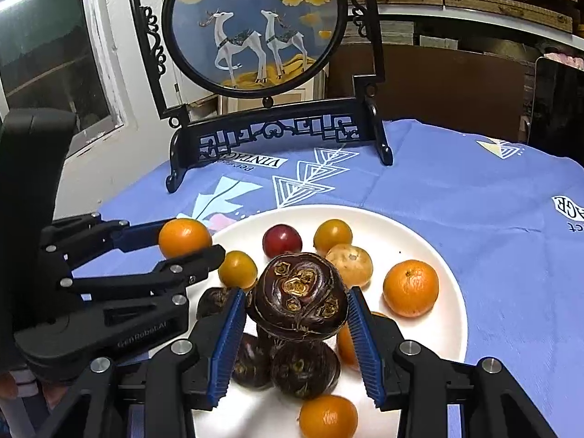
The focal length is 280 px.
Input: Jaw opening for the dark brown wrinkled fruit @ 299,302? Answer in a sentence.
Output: The width across the dark brown wrinkled fruit @ 299,302 works out to 3.8 cm.
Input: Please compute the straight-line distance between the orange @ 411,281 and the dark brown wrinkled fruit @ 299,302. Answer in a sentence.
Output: distance from the orange @ 411,281 to the dark brown wrinkled fruit @ 299,302 is roughly 12.2 cm
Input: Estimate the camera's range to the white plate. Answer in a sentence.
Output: The distance from the camera to the white plate comes out to 15.6 cm.
